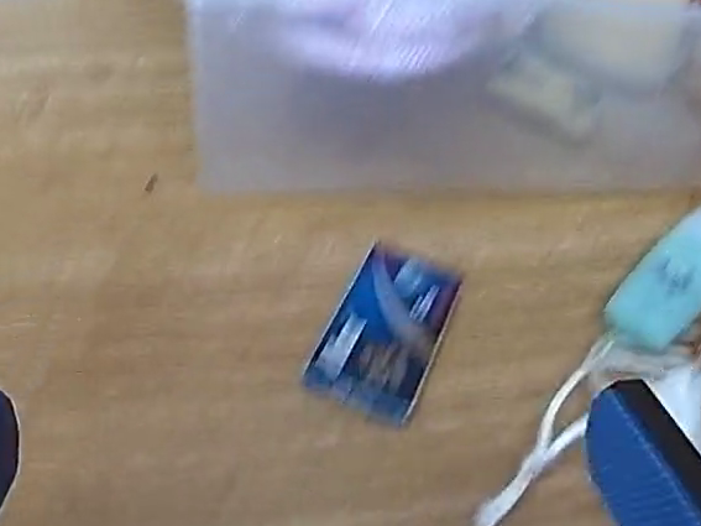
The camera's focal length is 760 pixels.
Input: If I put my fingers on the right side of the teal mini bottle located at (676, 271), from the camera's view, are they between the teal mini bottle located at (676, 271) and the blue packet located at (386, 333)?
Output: no
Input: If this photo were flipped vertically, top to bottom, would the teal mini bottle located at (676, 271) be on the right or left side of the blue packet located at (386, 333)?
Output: right
